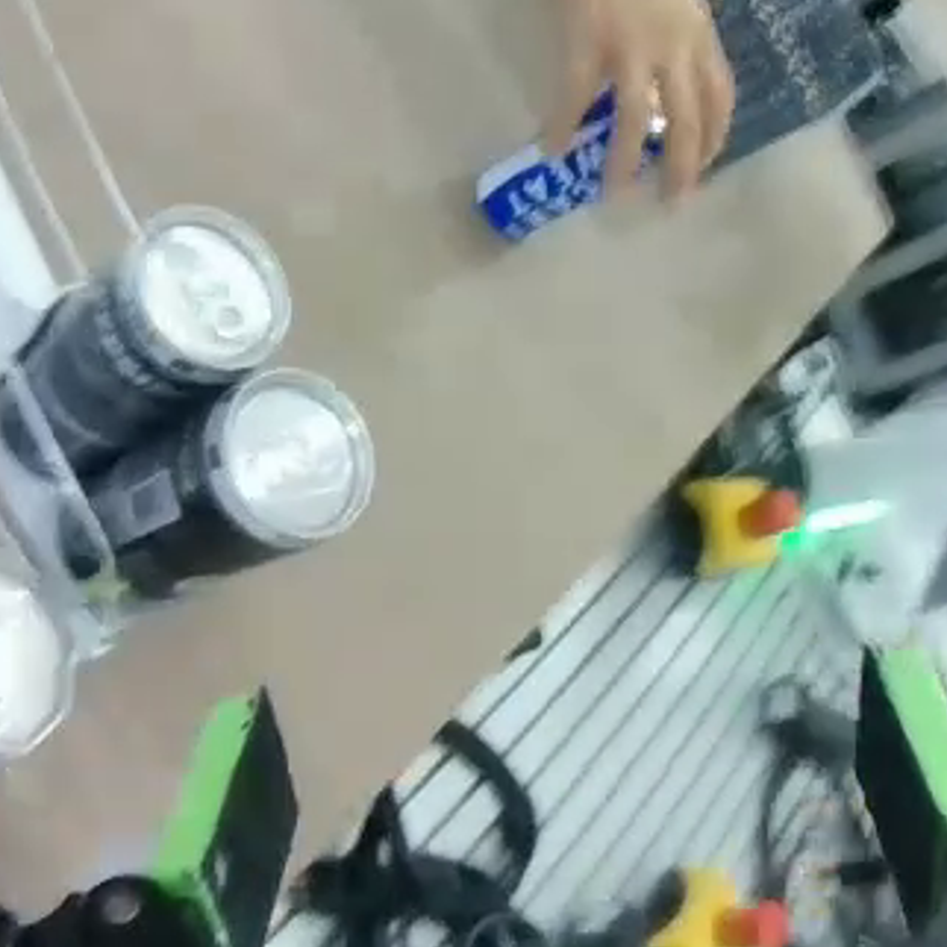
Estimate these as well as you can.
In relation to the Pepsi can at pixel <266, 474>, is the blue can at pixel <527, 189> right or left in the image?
right

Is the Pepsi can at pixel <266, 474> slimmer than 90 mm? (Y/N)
Y

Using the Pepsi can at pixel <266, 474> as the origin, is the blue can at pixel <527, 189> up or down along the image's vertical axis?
up

